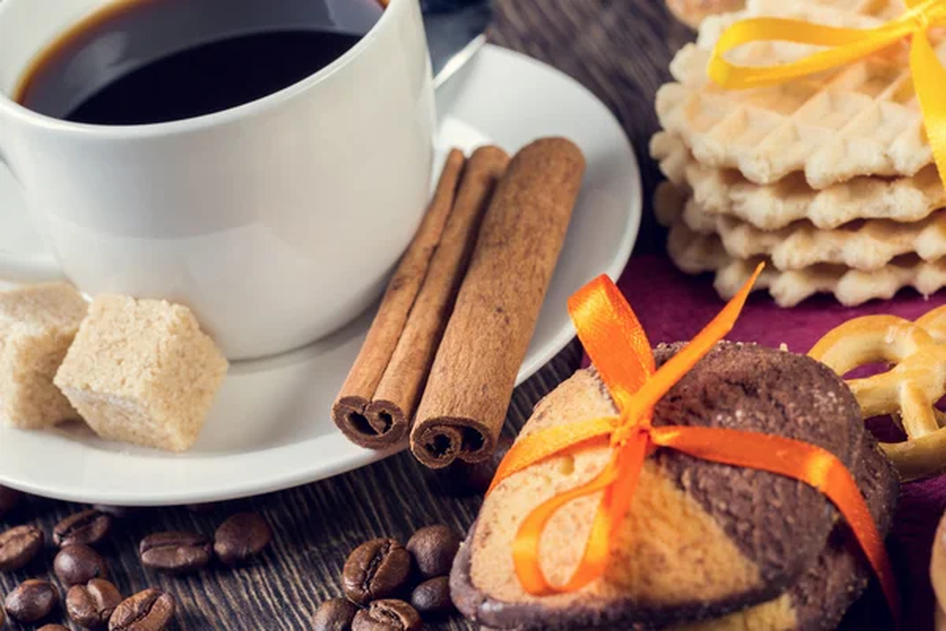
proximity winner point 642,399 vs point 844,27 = point 642,399
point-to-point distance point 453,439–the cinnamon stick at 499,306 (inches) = 1
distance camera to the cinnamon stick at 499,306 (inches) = 13
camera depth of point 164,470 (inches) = 13
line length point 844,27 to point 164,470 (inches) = 6
